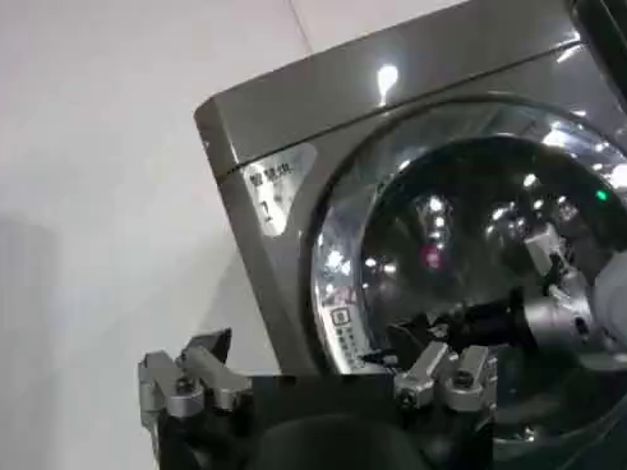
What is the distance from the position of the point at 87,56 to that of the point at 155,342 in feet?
3.78

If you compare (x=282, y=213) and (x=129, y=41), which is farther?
(x=129, y=41)

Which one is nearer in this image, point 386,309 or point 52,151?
point 386,309

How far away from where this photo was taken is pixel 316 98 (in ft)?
2.22

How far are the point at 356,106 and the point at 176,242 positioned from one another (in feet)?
3.23

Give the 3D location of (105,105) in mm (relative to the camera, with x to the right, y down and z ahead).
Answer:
(-797, -496, 1578)

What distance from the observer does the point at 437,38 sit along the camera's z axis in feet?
2.33

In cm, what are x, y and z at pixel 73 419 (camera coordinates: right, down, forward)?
(-77.2, 59.3, 130.4)

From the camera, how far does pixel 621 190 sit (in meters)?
0.65

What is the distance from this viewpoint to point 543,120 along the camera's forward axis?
2.202ft

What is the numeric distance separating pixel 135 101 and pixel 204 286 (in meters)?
0.77

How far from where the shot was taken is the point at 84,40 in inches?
64.67

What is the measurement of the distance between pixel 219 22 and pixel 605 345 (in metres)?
1.73

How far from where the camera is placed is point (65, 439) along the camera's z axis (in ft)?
4.23

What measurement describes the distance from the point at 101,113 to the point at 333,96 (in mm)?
1247

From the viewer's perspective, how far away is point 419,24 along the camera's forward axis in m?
0.71

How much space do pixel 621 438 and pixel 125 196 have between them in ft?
4.87

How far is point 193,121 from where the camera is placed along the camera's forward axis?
1.58 metres

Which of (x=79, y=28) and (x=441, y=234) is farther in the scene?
(x=79, y=28)

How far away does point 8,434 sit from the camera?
50.49 inches

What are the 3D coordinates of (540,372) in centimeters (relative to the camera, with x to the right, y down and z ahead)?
(34.6, 21.0, 65.2)
